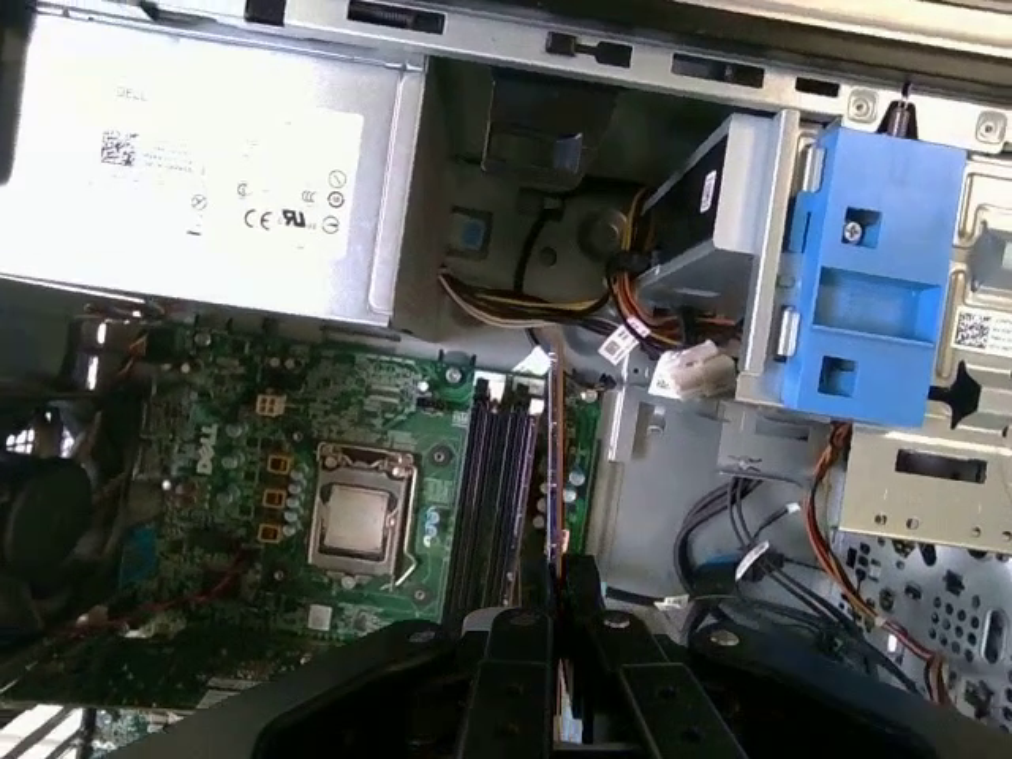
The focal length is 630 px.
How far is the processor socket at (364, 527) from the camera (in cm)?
33.0
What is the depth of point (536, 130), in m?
0.188
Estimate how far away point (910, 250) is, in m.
0.178
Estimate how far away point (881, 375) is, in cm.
17.9
